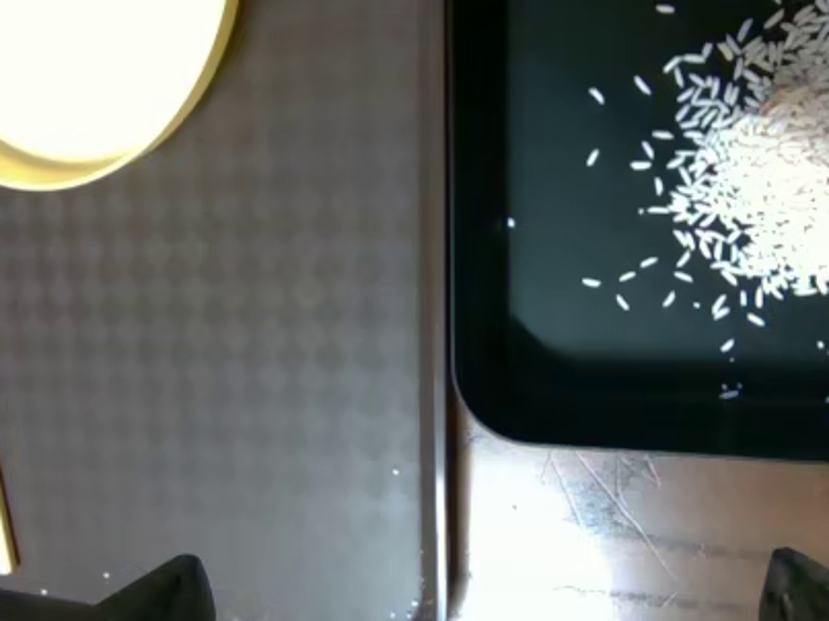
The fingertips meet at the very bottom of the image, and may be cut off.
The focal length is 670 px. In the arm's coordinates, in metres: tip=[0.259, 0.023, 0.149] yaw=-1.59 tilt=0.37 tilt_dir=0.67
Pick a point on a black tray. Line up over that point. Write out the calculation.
Black tray: pixel (583, 373)
Where the gripper would land: (577, 403)
Gap right in the image ≈ 0.002 m
Gap up in the image ≈ 0.010 m
Image right, in the arm's axes = (cos(yaw), sin(yaw)) = (cos(-1.59), sin(-1.59)) = (-0.019, -1.000)
Image up, in the arm's axes = (-sin(yaw), cos(yaw)) = (1.000, -0.019)
Move = gap right × image right + gap up × image up = 0.002 × (-0.019, -1.000) + 0.010 × (1.000, -0.019) = (0.010, -0.002) m
New position = tip + move = (0.259, 0.023) + (0.010, -0.002) = (0.269, 0.021) m
Length of the move = √(0.010² + (-0.002)²) = 0.010 m
Already lined up (within 0.02 m)? 0.010 < 0.02, so yes
